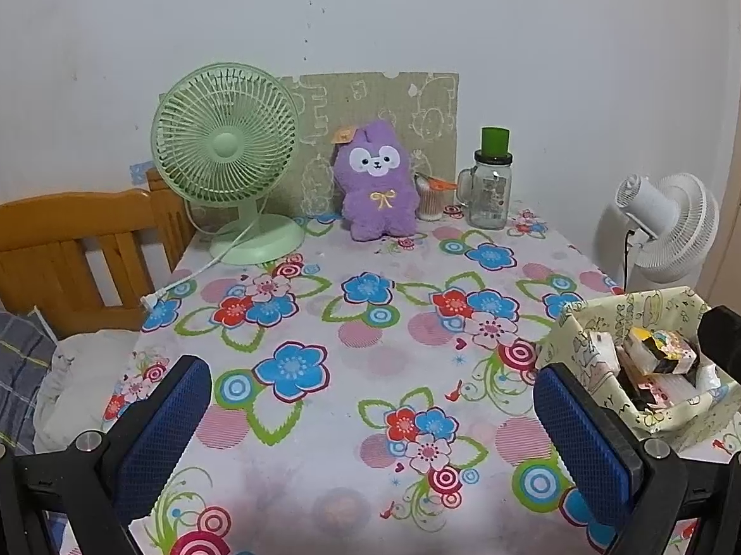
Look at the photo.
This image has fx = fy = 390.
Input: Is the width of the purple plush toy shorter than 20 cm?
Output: Yes
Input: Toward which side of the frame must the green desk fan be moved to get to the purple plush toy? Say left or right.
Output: Right
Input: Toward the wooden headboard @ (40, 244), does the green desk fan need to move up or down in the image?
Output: Down
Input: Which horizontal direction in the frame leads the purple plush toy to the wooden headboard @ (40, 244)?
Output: Left
